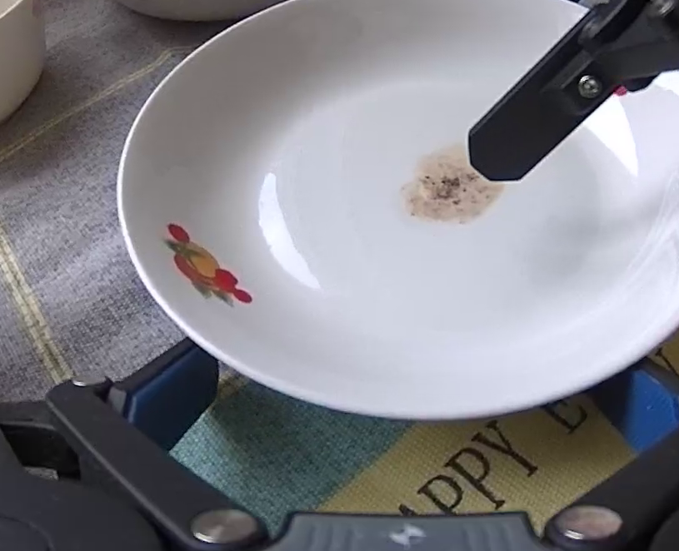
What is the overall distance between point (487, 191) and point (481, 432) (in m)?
0.081

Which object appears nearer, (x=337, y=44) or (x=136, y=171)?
(x=136, y=171)

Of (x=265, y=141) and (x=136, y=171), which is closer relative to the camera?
(x=136, y=171)

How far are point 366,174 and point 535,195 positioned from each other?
57 mm

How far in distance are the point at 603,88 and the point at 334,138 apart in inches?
4.32

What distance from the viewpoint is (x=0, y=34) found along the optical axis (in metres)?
0.217

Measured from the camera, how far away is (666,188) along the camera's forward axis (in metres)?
0.156

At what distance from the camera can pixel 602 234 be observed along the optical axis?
0.169 metres

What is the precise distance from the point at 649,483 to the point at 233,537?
0.164ft

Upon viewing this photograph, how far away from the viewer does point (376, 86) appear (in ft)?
0.764

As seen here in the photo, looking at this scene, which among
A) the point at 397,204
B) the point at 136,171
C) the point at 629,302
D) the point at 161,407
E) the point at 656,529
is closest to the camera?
the point at 656,529

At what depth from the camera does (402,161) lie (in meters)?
0.209

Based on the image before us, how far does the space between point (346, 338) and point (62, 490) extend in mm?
99

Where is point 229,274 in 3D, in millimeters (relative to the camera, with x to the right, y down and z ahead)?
(-31, 0, 176)

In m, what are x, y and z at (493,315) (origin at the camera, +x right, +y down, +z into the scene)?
(0.041, 0.011, 0.162)

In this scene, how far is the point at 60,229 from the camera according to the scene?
216 millimetres

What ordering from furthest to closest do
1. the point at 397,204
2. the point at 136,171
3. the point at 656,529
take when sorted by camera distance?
the point at 397,204 > the point at 136,171 > the point at 656,529

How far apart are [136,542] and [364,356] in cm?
9.8

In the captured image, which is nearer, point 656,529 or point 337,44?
point 656,529

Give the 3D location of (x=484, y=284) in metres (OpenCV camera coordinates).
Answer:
(0.041, 0.003, 0.173)

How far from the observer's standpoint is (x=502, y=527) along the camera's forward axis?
0.063 meters

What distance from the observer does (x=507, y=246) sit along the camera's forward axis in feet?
0.594

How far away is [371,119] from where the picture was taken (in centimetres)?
22.4
